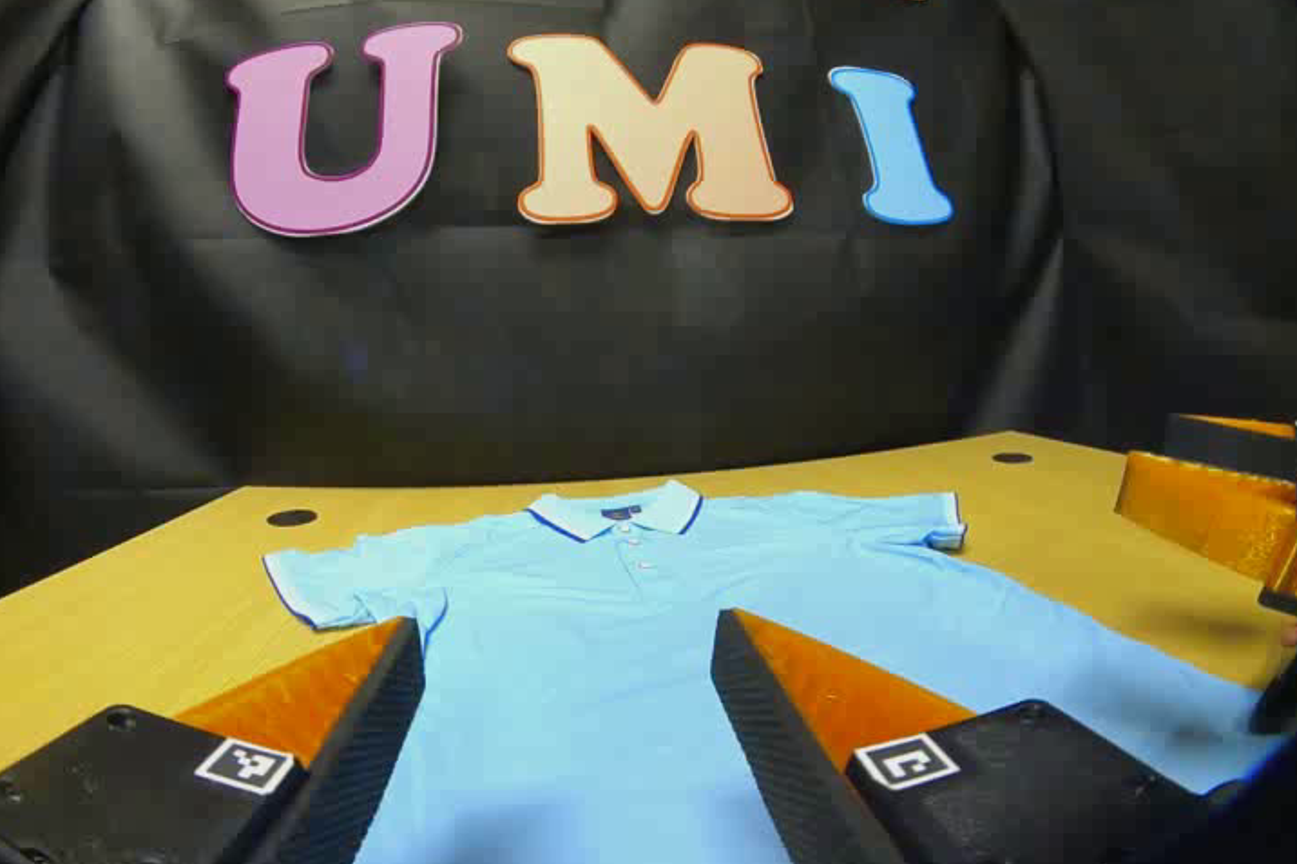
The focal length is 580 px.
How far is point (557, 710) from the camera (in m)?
0.208
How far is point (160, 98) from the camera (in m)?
0.573
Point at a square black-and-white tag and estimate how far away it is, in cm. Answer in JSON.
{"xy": [245, 765], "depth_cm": 5.6}
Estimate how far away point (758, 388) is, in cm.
66.2
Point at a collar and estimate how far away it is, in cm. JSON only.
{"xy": [671, 502], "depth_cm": 48.9}
